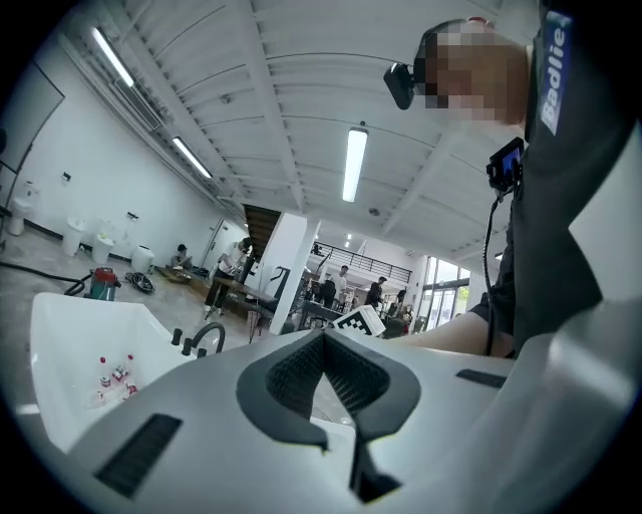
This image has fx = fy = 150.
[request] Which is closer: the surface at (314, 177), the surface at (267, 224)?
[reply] The surface at (314, 177)
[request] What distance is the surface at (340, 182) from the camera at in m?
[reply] About 2.50m
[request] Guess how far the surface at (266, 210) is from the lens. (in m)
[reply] About 4.20m
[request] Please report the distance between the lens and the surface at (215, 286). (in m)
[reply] About 2.60m
